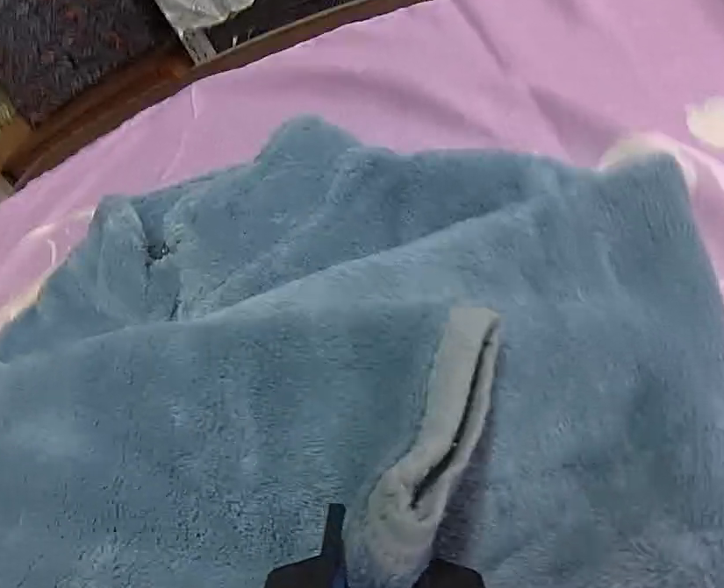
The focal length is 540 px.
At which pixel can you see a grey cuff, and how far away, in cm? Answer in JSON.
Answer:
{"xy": [442, 431], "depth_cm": 11.2}

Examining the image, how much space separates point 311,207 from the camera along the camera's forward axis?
213 mm

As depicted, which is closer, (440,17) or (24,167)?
(440,17)

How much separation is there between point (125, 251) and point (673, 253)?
0.729ft

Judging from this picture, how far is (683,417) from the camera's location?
9.9cm

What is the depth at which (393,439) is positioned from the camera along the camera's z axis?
0.118 metres

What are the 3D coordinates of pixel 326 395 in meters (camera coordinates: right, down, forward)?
(-0.009, 0.025, 0.132)

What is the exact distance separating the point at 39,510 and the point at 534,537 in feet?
0.485

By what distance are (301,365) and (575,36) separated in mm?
280

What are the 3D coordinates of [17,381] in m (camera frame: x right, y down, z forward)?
(-0.143, 0.030, 0.188)

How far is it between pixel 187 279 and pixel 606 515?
17.7 centimetres

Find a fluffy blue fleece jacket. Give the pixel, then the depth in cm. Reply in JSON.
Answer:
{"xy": [240, 431], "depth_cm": 13.3}

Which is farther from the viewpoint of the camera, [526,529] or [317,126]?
[317,126]

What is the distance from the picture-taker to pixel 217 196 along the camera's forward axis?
225 mm

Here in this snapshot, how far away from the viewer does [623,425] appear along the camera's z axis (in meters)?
0.105

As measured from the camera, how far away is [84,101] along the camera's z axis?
1.193 meters

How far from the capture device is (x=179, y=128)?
41.4cm

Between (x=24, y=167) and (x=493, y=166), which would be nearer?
(x=493, y=166)

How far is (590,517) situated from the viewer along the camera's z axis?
94 mm
